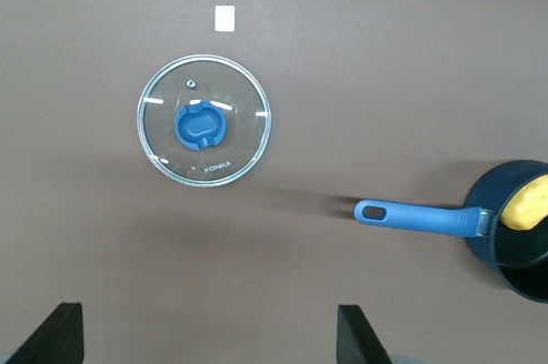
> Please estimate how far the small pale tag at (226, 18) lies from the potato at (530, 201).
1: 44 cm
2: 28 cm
1
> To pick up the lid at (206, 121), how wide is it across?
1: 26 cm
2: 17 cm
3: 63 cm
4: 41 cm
2
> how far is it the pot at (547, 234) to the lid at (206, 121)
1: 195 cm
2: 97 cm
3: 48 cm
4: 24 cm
3
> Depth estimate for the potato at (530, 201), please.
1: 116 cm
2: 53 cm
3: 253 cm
2
